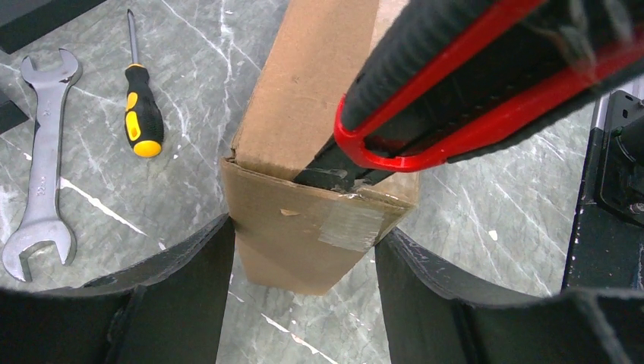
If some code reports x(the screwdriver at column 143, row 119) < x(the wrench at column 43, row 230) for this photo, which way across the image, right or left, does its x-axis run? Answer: left
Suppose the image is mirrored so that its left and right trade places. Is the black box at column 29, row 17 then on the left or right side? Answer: right
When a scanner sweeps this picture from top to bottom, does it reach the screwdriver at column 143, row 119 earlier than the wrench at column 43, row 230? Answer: yes
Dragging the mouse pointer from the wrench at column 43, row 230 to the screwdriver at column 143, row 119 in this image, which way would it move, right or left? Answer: right
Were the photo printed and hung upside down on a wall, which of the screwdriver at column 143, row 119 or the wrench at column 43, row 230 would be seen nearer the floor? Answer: the screwdriver
